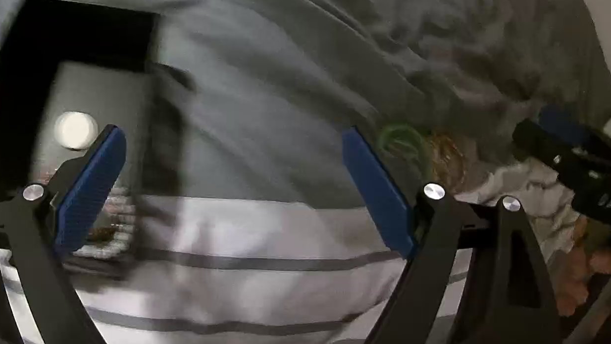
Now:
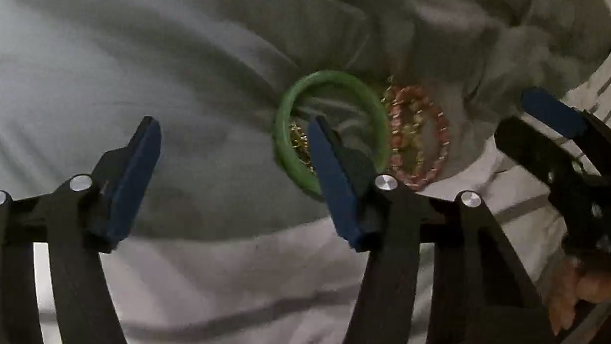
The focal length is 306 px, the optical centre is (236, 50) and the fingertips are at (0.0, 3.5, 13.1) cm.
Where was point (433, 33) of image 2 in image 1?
[462, 106]
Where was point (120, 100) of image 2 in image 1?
[296, 129]
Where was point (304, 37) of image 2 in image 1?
[389, 103]
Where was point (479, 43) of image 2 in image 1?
[492, 113]
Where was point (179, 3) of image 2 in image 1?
[326, 77]
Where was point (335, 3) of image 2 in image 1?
[409, 85]
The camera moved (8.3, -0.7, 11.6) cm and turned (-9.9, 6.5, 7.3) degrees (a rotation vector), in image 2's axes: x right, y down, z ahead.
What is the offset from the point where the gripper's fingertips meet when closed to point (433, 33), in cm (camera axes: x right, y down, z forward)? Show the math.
Match in image 1: (462, 106)
Lens distortion: too large to triangulate
Depth by eye ~ 17.5 cm
Right of the camera ~ 13.3 cm
Down from the camera ~ -1.1 cm
From the fingertips = (right, down, depth) - fingertips = (13.3, -1.1, 17.5) - (0.0, 3.5, 13.1) = (13.3, -4.6, 4.4) cm
Would closing now pinch that exact spot? no
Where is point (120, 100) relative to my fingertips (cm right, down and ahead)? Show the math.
Match in image 1: (296, 129)
Lens distortion: too large to triangulate
Depth by eye ~ 13.7 cm
Right of the camera ~ -5.5 cm
Down from the camera ~ 2.4 cm
From the fingertips = (right, down, depth) - fingertips = (-5.5, 2.4, 13.7) - (0.0, 3.5, 13.1) = (-5.5, -1.1, 0.6) cm
Would closing now pinch that exact spot? no
